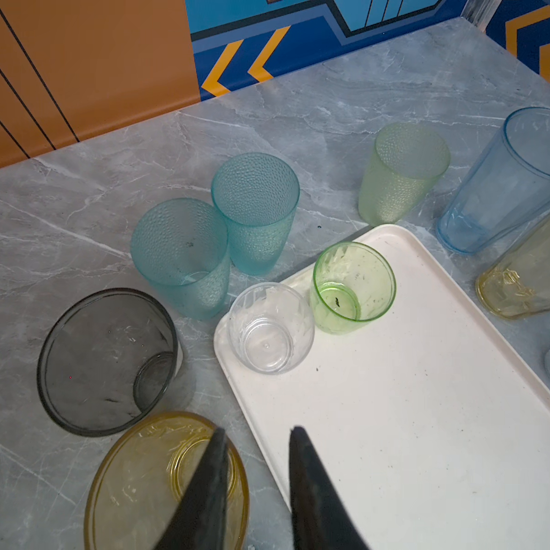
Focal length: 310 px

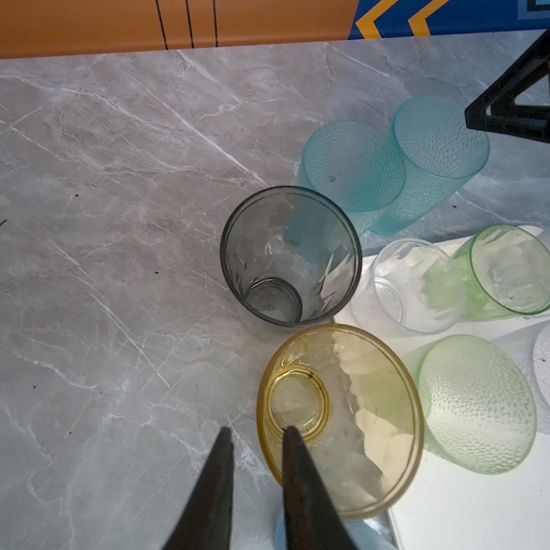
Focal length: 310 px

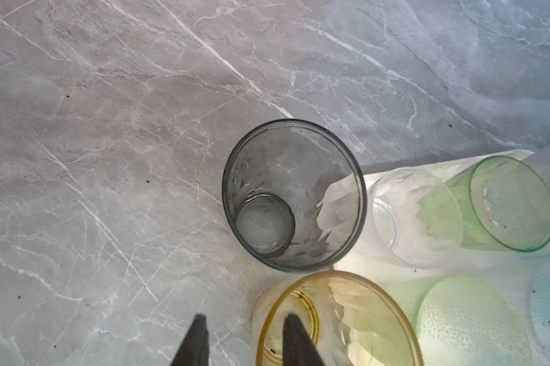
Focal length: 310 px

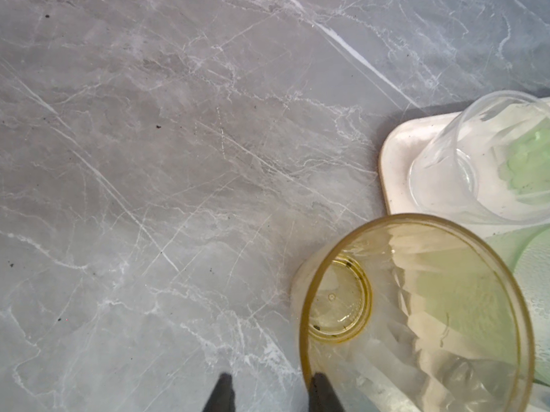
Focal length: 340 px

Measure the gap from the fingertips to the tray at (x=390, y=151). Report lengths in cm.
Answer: about 21 centimetres
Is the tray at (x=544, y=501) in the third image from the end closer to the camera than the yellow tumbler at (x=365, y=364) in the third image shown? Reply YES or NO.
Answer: NO
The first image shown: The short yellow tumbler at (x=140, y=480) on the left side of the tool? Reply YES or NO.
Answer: YES
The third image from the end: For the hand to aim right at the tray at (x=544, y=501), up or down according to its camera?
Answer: down
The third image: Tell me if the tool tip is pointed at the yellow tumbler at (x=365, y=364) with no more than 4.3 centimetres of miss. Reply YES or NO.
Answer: NO
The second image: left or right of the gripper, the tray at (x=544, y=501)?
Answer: right
